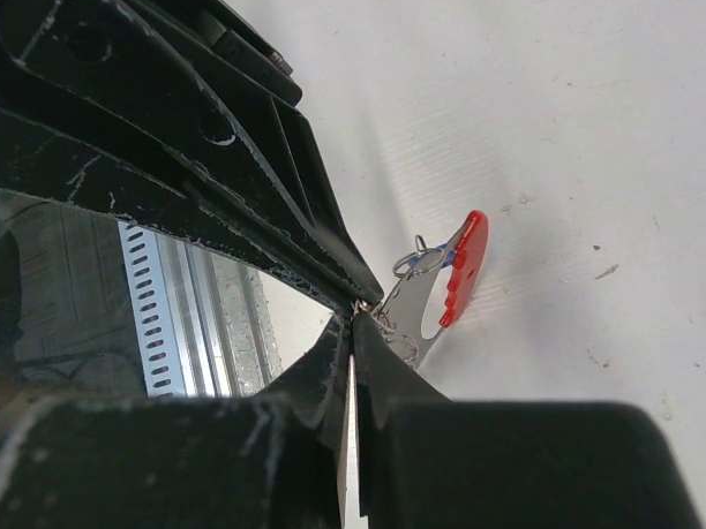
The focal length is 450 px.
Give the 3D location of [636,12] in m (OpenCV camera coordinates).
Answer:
(0.183, -0.163, 0.287)

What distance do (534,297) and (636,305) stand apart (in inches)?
2.29

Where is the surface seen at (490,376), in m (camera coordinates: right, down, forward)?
(0.090, 0.073, 0.291)

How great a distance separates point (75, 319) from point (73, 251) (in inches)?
8.86

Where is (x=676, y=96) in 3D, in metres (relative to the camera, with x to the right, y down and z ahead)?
(0.201, -0.104, 0.274)

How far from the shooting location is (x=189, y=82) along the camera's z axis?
4.11 inches

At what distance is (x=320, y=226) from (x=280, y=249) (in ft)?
0.07

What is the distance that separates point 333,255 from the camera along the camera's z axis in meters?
0.14

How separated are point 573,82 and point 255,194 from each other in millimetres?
261

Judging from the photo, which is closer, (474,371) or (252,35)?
(252,35)

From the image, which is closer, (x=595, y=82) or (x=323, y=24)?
(x=595, y=82)

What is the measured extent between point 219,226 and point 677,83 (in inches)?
11.72

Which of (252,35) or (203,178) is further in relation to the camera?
(252,35)

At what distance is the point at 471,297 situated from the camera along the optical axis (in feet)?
0.98

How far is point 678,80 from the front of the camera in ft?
0.90

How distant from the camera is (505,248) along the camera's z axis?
0.973 feet

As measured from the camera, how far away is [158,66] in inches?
3.90

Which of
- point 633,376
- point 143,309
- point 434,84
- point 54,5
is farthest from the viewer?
point 143,309

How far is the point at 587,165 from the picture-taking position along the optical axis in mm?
286

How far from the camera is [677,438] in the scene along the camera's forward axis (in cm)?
25.5

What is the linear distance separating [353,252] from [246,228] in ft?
0.15

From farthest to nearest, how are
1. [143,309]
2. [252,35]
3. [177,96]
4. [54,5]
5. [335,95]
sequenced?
[143,309] > [335,95] > [252,35] > [177,96] > [54,5]

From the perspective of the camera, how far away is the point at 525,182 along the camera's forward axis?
0.30 meters
